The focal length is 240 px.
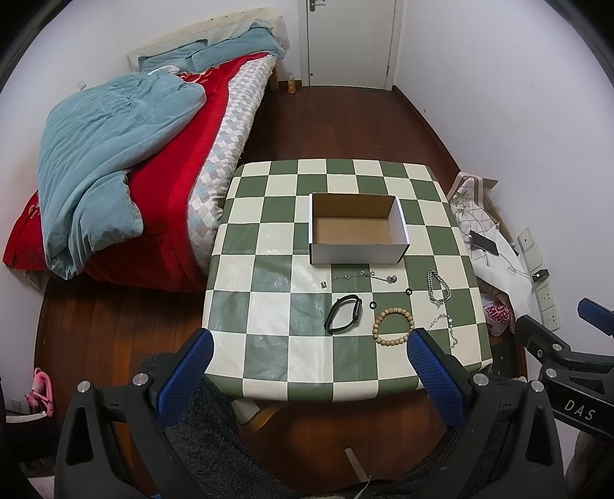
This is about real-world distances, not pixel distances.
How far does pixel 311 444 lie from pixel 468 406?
0.805 meters

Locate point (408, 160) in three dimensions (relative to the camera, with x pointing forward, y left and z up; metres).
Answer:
(1.303, -0.633, 0.635)

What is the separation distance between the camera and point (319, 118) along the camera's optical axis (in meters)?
1.544

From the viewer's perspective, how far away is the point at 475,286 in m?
0.423

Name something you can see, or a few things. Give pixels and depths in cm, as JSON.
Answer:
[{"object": "bed", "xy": [161, 161], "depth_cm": 56.3}]

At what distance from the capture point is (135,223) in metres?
0.448

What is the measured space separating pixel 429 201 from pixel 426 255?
0.564 ft

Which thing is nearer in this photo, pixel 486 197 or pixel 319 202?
pixel 319 202

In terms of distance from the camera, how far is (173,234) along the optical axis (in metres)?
0.512

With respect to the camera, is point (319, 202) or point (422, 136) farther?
point (422, 136)

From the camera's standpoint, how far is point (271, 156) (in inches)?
51.66

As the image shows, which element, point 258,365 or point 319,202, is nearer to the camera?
point 258,365

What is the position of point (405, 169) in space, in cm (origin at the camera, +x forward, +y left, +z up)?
(59.7, -27.5, 26.1)

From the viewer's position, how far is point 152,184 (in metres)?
0.514

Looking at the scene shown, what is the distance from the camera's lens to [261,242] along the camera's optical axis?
483mm

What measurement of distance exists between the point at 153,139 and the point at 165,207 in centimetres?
29.9

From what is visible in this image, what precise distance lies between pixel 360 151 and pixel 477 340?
4.194ft

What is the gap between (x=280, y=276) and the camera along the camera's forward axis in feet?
1.466
